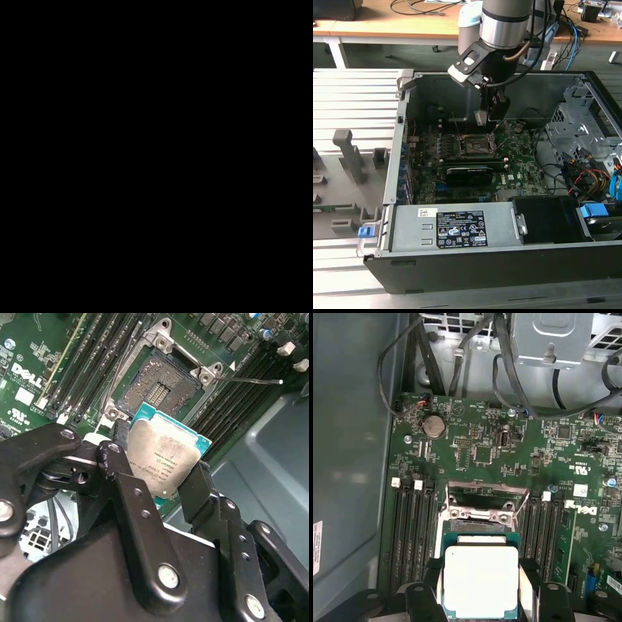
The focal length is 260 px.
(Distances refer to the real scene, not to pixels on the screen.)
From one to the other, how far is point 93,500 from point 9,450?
41 mm

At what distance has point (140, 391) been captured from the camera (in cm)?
22.0

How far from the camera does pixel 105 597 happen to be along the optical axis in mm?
56

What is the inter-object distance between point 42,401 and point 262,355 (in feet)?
0.617

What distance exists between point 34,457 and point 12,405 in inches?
6.96

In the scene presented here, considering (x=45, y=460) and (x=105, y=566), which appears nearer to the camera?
(x=105, y=566)

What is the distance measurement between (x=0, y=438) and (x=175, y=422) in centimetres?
18.9

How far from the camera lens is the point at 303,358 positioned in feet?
0.695

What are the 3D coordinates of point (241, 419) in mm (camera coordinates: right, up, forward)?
(82, 45, 243)

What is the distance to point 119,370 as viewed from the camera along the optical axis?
21.4 centimetres

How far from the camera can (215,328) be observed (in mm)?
200

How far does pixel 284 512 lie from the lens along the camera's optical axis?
0.174 metres

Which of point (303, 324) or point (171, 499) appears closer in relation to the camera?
point (303, 324)

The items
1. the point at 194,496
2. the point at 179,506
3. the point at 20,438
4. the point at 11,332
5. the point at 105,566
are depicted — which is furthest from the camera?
the point at 179,506

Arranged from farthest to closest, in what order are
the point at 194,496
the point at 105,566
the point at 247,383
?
1. the point at 247,383
2. the point at 194,496
3. the point at 105,566

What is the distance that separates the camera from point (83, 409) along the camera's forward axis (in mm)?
227

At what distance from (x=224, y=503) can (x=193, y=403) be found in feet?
0.440

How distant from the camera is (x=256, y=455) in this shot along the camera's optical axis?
0.747 ft

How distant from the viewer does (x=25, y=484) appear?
79 millimetres

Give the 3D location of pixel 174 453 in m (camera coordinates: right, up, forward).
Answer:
(0.011, 0.008, 0.143)

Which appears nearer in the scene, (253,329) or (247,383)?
(253,329)

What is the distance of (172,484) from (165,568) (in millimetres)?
91

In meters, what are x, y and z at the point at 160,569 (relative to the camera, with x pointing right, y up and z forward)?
(0.001, -0.025, 0.062)
